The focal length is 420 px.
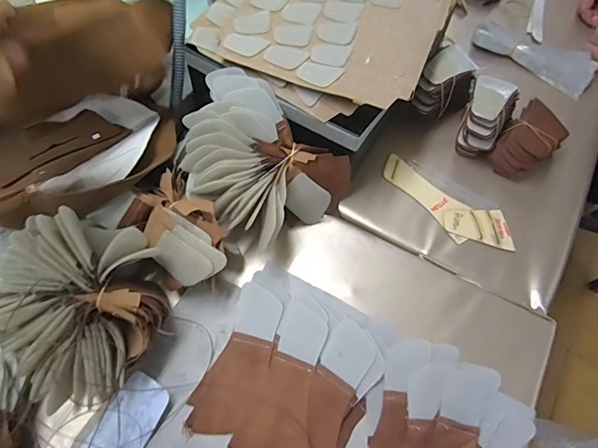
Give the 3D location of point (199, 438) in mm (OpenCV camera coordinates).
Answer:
(-98, 210, 425)

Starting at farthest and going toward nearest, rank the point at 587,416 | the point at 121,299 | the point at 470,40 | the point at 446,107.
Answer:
the point at 587,416 → the point at 470,40 → the point at 446,107 → the point at 121,299

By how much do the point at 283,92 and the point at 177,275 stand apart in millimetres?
231

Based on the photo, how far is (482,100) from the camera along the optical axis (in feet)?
1.713

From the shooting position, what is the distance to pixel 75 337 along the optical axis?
1.358 ft

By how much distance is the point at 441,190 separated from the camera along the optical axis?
0.561 metres

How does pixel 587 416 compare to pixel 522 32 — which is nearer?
pixel 522 32

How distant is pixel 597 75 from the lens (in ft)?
2.126

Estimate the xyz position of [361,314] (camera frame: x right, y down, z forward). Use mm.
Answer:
(70, 100, 469)

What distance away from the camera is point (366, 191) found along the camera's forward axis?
557 mm

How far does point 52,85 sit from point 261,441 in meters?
0.380

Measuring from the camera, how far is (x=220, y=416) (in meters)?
0.433

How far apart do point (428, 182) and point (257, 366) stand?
321 mm

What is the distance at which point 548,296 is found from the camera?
493 millimetres

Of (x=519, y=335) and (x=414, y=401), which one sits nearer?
(x=414, y=401)

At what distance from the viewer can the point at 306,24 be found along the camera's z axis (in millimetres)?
499

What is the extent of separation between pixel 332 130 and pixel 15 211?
33.3 cm

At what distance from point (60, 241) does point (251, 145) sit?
0.680ft

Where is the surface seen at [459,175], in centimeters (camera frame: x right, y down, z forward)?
(22.1, -6.7, 56.9)

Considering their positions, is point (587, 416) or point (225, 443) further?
point (587, 416)

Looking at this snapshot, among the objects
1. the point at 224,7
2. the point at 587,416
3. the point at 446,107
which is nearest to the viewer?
the point at 224,7

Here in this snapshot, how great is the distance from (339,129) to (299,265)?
0.167 metres

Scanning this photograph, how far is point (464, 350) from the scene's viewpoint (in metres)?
0.451
